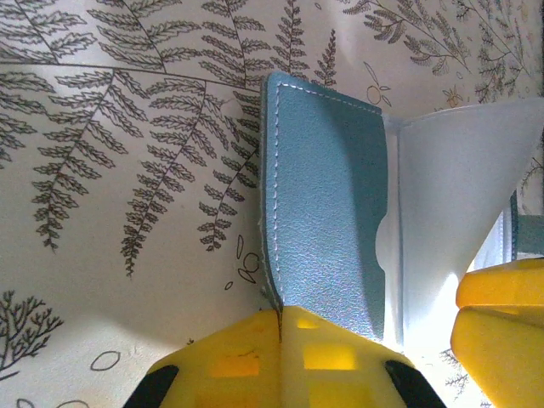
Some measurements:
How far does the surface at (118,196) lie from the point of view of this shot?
0.082 metres

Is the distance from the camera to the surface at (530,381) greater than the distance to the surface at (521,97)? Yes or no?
no

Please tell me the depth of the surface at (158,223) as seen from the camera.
0.087 metres

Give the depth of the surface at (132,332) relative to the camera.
0.082 metres

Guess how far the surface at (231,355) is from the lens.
0.070 metres

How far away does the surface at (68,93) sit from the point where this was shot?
0.076 metres

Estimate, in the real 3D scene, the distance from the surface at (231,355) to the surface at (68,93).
0.070 metres

